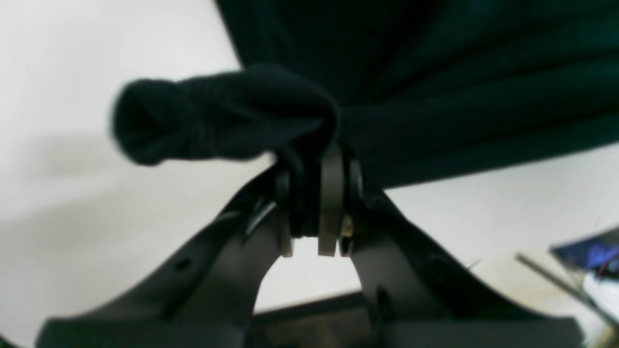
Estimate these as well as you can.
Question: Is the point at column 14, row 296 or is the point at column 156, row 287 the farther one from the camera?
Answer: The point at column 14, row 296

